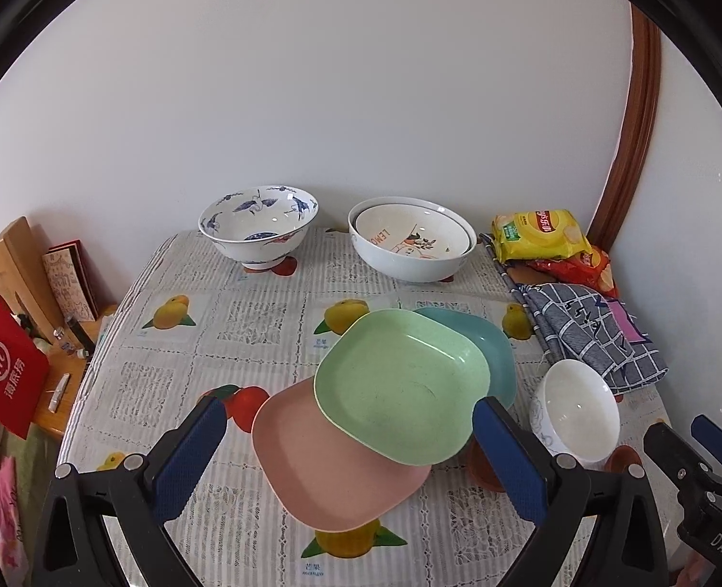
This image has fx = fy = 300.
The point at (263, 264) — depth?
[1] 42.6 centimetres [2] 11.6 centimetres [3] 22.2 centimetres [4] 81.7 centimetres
1
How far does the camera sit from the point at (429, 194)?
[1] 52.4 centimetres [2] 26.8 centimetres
1
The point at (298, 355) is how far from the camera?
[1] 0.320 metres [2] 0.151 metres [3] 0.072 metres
1
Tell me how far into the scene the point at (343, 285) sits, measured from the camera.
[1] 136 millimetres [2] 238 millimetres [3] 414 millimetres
3
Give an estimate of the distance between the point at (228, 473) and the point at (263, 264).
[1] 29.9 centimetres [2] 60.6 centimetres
1
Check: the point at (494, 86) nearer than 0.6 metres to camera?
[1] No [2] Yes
2
